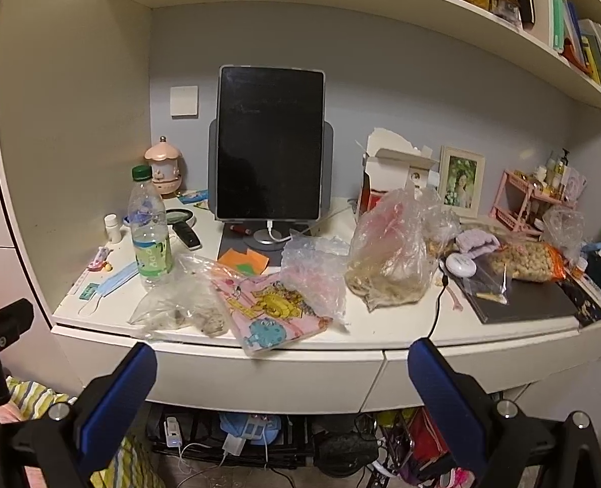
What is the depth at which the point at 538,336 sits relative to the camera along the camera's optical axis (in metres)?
0.505

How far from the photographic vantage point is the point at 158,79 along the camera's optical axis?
74.7cm

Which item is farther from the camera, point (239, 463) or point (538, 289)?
point (239, 463)

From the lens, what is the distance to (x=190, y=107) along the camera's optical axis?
79.7cm

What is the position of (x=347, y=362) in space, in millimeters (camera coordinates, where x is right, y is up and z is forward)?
(75, -182, 449)

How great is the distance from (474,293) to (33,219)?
0.817m

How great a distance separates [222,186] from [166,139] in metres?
0.403

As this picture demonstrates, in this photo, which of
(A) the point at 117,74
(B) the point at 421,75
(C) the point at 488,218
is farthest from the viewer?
(C) the point at 488,218

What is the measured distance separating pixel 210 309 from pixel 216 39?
0.737 meters

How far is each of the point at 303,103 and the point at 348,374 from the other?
20.29 inches

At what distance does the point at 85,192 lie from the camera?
514 millimetres

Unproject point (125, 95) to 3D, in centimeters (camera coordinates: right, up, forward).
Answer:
(-42.9, 38.1, 62.1)

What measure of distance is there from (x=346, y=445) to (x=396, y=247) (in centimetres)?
63.4

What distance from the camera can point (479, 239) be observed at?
2.049 feet

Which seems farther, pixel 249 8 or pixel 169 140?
pixel 169 140

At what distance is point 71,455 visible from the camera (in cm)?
4.5

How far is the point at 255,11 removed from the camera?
0.682 metres

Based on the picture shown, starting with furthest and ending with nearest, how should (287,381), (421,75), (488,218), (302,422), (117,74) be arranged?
(488,218) → (302,422) → (421,75) → (117,74) → (287,381)

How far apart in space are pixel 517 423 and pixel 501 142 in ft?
3.780

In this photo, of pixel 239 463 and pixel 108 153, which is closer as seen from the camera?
pixel 108 153

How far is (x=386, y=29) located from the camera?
0.723 metres

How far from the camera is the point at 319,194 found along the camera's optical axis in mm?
638

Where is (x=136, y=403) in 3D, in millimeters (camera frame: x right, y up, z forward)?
(-56, -54, 84)
